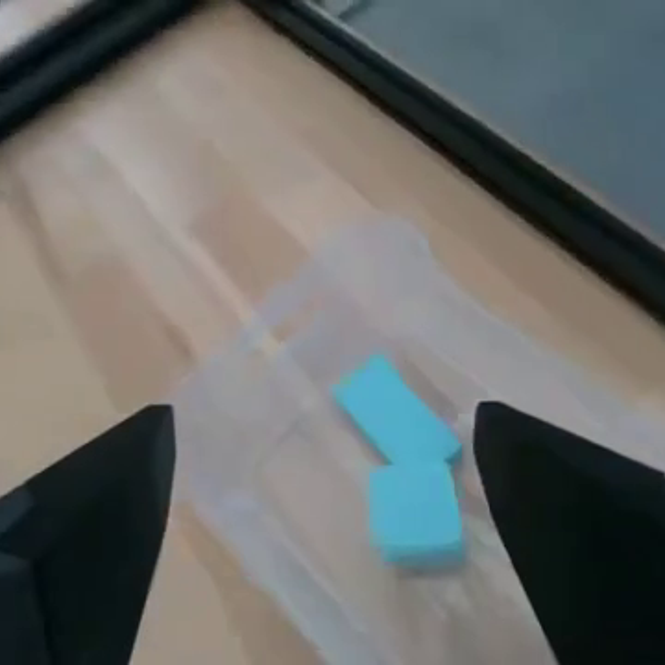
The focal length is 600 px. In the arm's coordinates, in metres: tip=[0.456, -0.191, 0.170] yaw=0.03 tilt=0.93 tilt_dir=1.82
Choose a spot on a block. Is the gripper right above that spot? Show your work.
Block: at (411, 435)
Spot straight below the gripper: (415, 565)
Gap right in the picture ≈ 0.005 m
Gap up in the picture ≈ 0.055 m
Picture right, in the arm's axes = (cos(yaw), sin(yaw)) = (cos(0.03), sin(0.03)) = (1.000, 0.030)
Picture up, in the arm's axes = (-sin(yaw), cos(yaw)) = (-0.030, 1.000)
Move = gap right × picture right + gap up × picture up = 0.005 × (1.000, 0.030) + 0.055 × (-0.030, 1.000) = (0.003, 0.055) m
New position = tip + move = (0.456, -0.191) + (0.003, 0.055) = (0.459, -0.136) m
Distance to move = √(0.003² + 0.055²) = 0.055 m
Lined up (within 0.02 m)? 0.055 ≥ 0.02, so no
